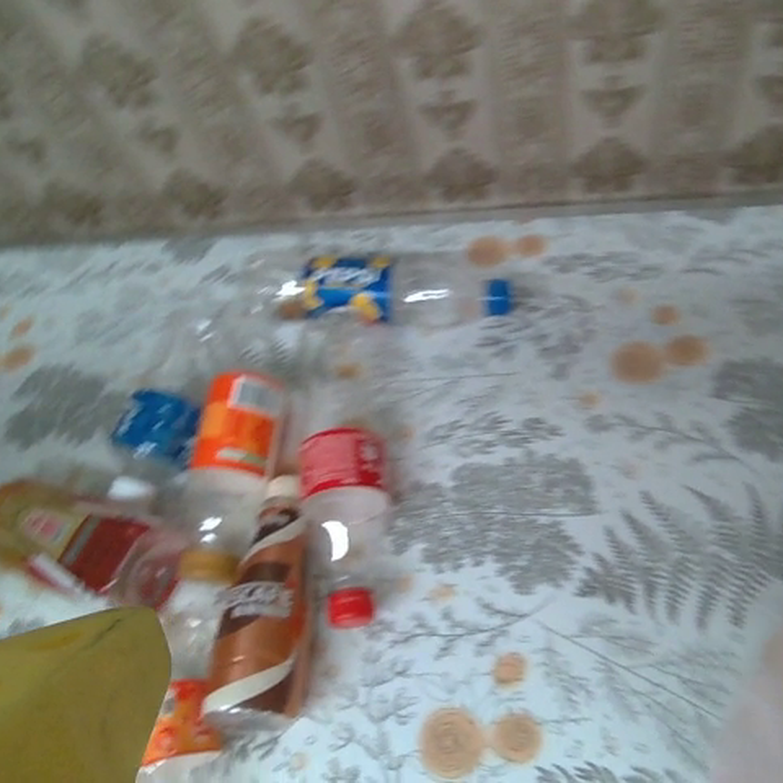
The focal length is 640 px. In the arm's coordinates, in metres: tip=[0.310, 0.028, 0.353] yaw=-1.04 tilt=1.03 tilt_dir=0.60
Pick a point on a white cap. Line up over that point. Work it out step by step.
White cap: at (284, 485)
Spot straight below the gripper: (548, 766)
Gap right in the picture ≈ -0.176 m
Gap up in the picture ≈ 0.180 m
Picture right, in the arm's axes = (cos(yaw), sin(yaw)) = (cos(-1.04), sin(-1.04)) = (0.506, -0.862)
Picture up, in the arm's axes = (-sin(yaw), cos(yaw)) = (0.862, 0.506)
Move = gap right * picture right + gap up * picture up = -0.176 * (0.506, -0.862) + 0.180 * (0.862, 0.506) = (0.066, 0.243) m
Target = tip + move = (0.310, 0.028) + (0.066, 0.243) = (0.376, 0.271) m
Distance to move = sqrt(0.066^2 + 0.243^2) = 0.252 m
Lined up before moving (within 0.02 m)? 0.252 >= 0.02, so no
